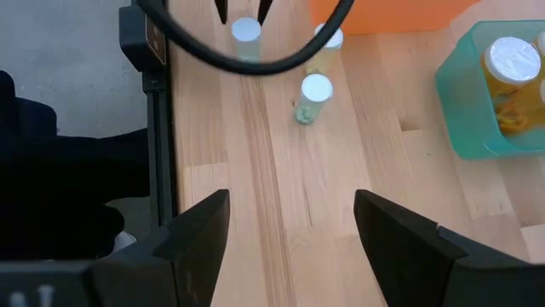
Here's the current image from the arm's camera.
Toward the white cap at (244, 28), the bottle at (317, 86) must move in the image in this vertical direction: up.
The horizontal direction the bottle must move in the image to reach the lid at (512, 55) is right.
The horizontal direction the lid must move in the image to reach the white cap at (244, 28) is left.
